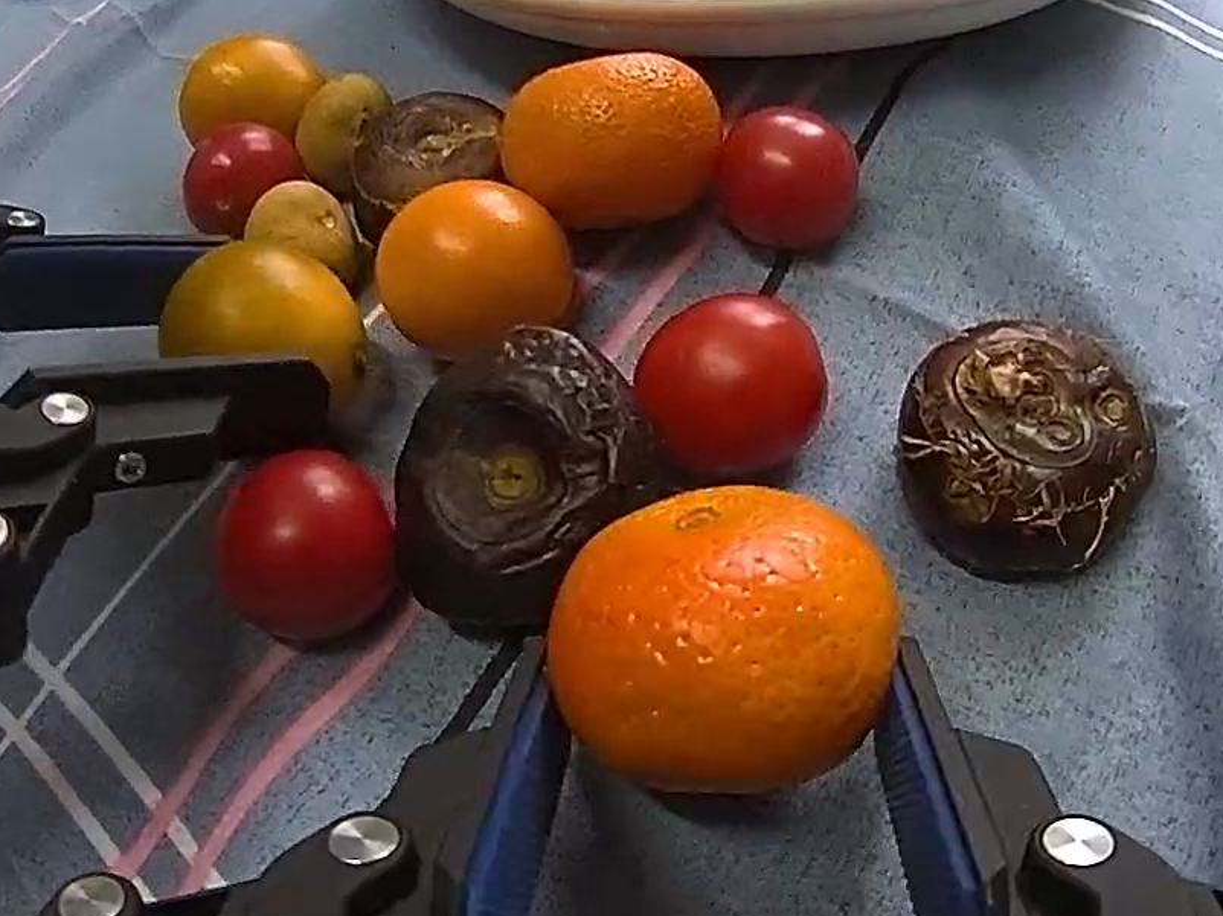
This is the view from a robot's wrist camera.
<question>Relative to the camera, is the mandarin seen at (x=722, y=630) closer or farther than the small round red tomato seen at (x=731, y=383)?
(A) closer
(B) farther</question>
<answer>A</answer>
<question>I'm curious, is the mandarin narrower than 2 centimetres?
(A) No
(B) Yes</question>
<answer>A</answer>
<question>Using the mandarin as the anchor, which vertical direction in the image is the small round red tomato seen at (x=731, y=383)? Select up or down.
(A) up
(B) down</question>
<answer>A</answer>
